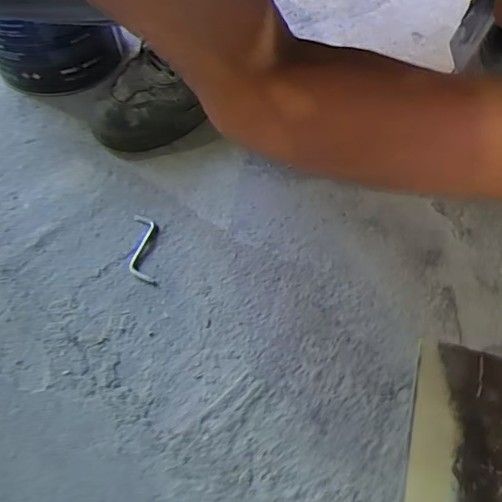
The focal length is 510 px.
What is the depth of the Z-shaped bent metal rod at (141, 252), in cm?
46.0
